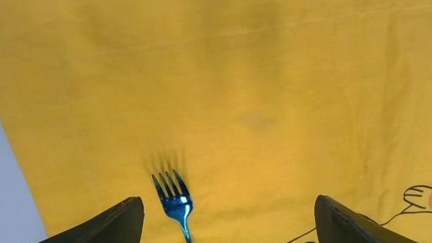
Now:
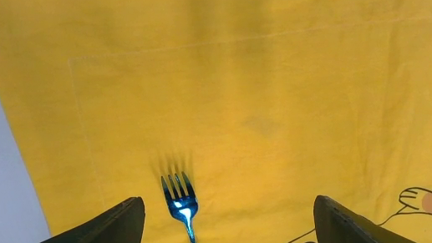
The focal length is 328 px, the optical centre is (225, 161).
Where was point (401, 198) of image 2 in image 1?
[406, 196]
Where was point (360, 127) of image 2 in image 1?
[359, 122]
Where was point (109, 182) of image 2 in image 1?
[103, 180]
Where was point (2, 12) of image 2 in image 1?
out of view
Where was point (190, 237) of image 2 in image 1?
[186, 236]
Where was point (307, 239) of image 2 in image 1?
[308, 239]
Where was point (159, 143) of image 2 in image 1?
[150, 141]
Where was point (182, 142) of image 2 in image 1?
[174, 140]
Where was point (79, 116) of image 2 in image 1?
[70, 114]
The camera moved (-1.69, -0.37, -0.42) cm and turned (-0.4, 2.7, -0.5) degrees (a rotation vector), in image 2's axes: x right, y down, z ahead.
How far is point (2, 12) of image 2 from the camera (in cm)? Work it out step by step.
In image 1: out of view, so can't triangulate
Depth ≈ 18.6 cm
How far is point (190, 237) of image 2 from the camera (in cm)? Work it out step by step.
In image 1: (186, 236)
Lens distortion: small
With the camera's turn undone = (186, 236) rotated by (0.4, -2.7, 0.5) degrees = (170, 234)
Parallax in x = 170 − 190 = -20 px
Pixels from centre = 170 − 225 = -55 px
Depth = (focal length × move right − pixels from centre × move ahead) / parallax = (328 × (-1.69) − (-55) × (-0.42)) / (-20) = (-554.32 − 23.1) / (-20) = -577.42 / (-20) = 28.9 cm
